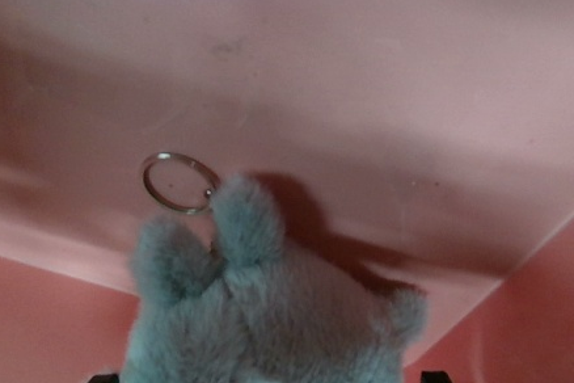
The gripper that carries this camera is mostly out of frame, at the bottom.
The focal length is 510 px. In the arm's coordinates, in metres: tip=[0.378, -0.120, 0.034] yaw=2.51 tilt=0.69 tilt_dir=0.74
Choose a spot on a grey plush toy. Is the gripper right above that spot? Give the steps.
Grey plush toy: at (261, 378)
Where the gripper would land: (291, 283)
Offset right in the image ≈ 0.002 m
Offset up in the image ≈ 0.033 m (as if seen from straight overhead; perspective puts the point's pixel below the landing spot)
Image right, in the arm's axes = (cos(yaw), sin(yaw)) = (cos(2.51), sin(2.51)) = (-0.807, 0.590)
Image up, in the arm's axes = (-sin(yaw), cos(yaw)) = (-0.590, -0.807)
Move = offset right × image right + offset up × image up = 0.002 × (-0.807, 0.590) + 0.033 × (-0.590, -0.807) = (-0.021, -0.025) m
Goal = tip + move = (0.378, -0.120) + (-0.021, -0.025) = (0.357, -0.145) m
Length of the move = √((-0.021)² + (-0.025)²) = 0.033 m
Lined up (within 0.02 m)? 0.033 ≥ 0.02, so no
